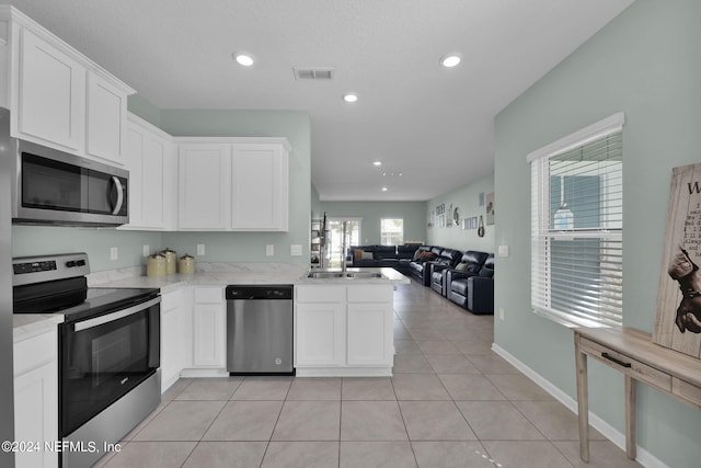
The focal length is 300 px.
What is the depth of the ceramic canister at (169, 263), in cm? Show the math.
Edges: (168, 248), (173, 275)
True size ~ 27.2 cm
Apparent size = sqrt((173 - 168)**2 + (275 - 248)**2) = 27 px
Depth = focal length * true size / apparent size = 300 * 27.2 / 27 = 302.2 cm
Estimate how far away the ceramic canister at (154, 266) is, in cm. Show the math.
Edges: (156, 253), (156, 277)
True size ~ 22.4 cm
Apparent size = 277 - 253 = 24 px
Depth = focal length * true size / apparent size = 300 * 22.4 / 24 = 280.0 cm
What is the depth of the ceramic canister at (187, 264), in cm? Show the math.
Edges: (186, 253), (186, 274)
True size ~ 20.9 cm
Apparent size = 274 - 253 = 21 px
Depth = focal length * true size / apparent size = 300 * 20.9 / 21 = 298.6 cm
